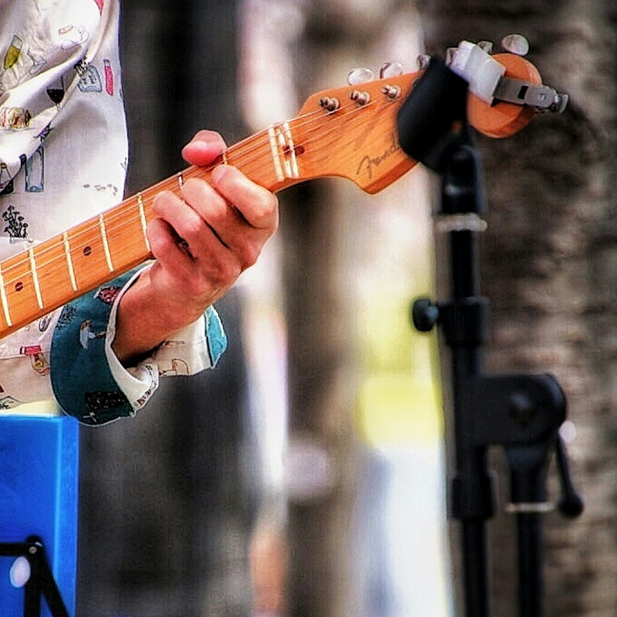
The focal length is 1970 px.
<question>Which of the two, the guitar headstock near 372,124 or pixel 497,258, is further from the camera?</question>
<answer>pixel 497,258</answer>
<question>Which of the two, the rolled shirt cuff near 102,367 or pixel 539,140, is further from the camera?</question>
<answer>pixel 539,140</answer>
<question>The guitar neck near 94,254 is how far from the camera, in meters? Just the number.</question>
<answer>1.466</answer>
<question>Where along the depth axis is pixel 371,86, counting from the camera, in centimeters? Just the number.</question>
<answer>139.2</answer>
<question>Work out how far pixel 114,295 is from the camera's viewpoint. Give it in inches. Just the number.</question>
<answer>59.3</answer>
